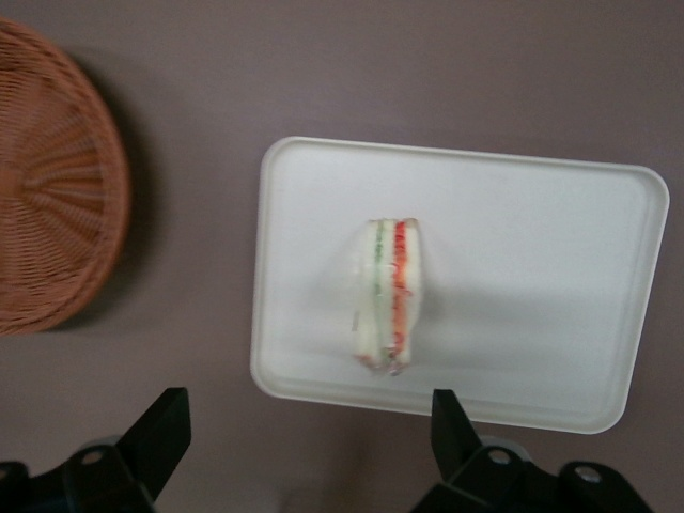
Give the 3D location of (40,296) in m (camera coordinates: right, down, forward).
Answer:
(-0.314, 0.036, 0.424)

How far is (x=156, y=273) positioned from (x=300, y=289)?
0.154 meters

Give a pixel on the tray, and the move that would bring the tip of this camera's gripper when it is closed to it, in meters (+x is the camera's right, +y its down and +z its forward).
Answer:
(534, 279), offset (0.197, -0.035, 0.239)

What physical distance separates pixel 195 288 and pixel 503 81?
36.3 centimetres

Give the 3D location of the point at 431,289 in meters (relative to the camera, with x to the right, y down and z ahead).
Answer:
(0.086, 0.027, 0.413)

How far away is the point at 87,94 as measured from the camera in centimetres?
35.2

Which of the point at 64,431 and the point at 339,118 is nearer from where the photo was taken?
the point at 339,118

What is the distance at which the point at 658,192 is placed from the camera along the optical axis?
1.245 feet

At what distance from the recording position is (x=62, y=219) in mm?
415

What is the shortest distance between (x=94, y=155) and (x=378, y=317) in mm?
316

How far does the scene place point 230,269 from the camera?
42.8 cm

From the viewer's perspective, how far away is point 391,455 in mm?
445

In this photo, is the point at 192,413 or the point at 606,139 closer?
the point at 606,139

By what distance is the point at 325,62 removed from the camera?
0.390 m

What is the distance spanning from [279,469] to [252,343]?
14.9cm

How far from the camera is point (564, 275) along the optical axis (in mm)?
400

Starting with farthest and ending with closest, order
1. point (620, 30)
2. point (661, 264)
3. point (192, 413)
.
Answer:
point (192, 413) > point (661, 264) > point (620, 30)

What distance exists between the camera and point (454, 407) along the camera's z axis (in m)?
0.131
